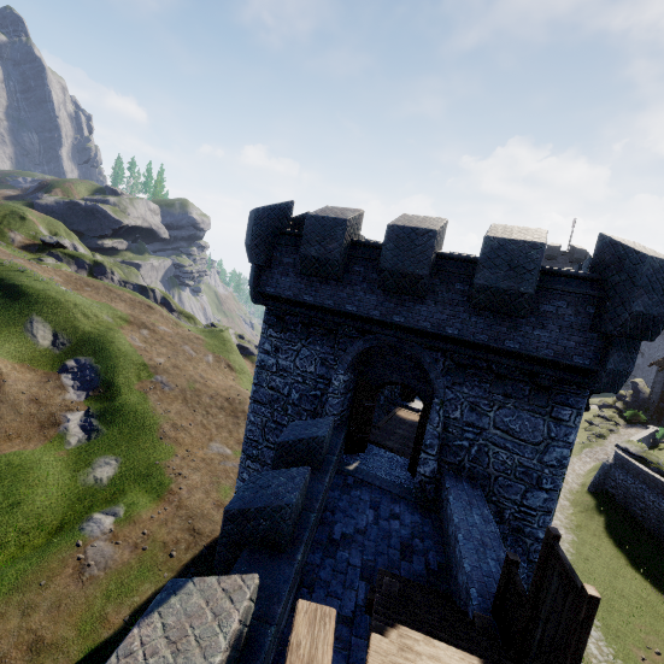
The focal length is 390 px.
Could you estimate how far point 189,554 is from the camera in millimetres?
20410

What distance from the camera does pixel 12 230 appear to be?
56512 millimetres

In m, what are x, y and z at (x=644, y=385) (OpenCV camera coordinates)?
(42.28, 7.10, 54.10)

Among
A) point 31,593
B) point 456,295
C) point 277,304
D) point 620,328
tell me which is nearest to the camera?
point 620,328

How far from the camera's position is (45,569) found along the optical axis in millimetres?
18528

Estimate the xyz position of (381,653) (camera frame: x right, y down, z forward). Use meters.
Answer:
(0.46, 3.02, 3.76)

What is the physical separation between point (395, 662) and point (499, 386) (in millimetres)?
7911

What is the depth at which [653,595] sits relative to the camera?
79.5 ft

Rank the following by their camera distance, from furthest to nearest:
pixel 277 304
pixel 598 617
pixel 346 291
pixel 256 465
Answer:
pixel 598 617 → pixel 256 465 → pixel 277 304 → pixel 346 291

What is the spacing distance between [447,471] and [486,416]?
1.98 meters

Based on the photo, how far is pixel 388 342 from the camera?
11661mm

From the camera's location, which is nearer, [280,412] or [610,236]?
[610,236]

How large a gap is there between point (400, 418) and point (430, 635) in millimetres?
12788

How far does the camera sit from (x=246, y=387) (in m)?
43.1

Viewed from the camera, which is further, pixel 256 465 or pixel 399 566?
pixel 256 465

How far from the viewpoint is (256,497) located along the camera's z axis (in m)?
7.16

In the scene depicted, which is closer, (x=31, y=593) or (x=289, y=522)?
(x=289, y=522)

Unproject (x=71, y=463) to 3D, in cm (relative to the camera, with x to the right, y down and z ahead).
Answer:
(-1781, 895, 2612)

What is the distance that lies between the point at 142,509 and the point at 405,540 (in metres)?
19.5

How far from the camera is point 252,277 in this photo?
1294 cm

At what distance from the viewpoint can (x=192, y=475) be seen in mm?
26637

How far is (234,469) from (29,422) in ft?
52.5

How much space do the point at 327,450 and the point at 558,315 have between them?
676 centimetres
